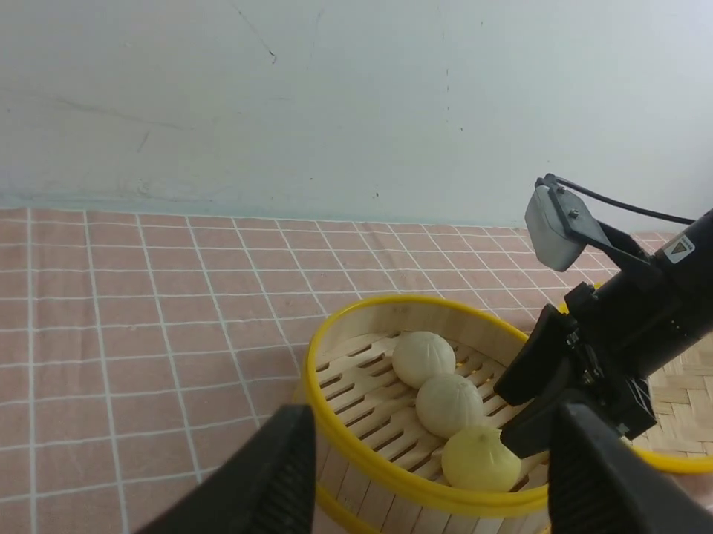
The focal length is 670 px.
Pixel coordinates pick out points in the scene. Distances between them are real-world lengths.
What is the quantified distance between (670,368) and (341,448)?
37.8cm

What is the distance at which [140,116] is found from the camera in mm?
662

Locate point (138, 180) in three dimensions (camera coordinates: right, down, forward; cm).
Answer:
(-21.9, -8.7, 70.0)

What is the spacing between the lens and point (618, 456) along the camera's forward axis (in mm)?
92

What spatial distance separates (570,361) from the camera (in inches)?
16.70

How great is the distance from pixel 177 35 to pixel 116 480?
39.8 cm

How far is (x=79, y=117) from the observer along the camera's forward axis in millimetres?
644

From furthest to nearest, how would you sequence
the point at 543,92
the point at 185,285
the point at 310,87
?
the point at 543,92 > the point at 310,87 > the point at 185,285

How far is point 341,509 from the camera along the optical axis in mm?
438

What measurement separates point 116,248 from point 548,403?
0.41 metres

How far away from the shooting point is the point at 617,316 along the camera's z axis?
0.41 meters

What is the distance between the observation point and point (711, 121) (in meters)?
0.92

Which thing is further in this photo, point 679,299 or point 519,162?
point 519,162

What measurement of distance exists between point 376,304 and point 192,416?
0.547 ft

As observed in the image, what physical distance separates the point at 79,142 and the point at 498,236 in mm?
483

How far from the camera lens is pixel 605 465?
0.292 feet

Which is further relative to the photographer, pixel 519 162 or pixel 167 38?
pixel 519 162

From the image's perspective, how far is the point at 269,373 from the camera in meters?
0.53

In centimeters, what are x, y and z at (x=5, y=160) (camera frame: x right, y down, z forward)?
(-32.0, -9.8, 64.7)

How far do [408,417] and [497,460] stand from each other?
78 mm

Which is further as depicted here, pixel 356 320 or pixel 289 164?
pixel 289 164

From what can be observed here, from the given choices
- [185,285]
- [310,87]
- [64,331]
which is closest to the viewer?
[64,331]

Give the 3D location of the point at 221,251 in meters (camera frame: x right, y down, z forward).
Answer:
(-0.130, -0.015, 0.662)
